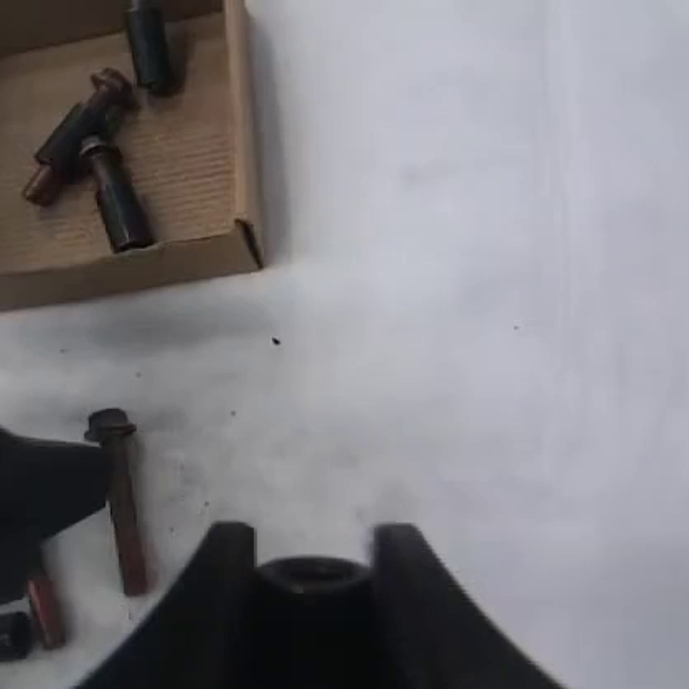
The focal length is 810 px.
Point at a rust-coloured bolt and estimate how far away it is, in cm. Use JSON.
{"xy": [109, 424], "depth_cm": 33.3}
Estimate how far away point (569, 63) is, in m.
0.37
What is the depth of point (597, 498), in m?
0.30
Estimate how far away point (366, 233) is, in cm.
35.5
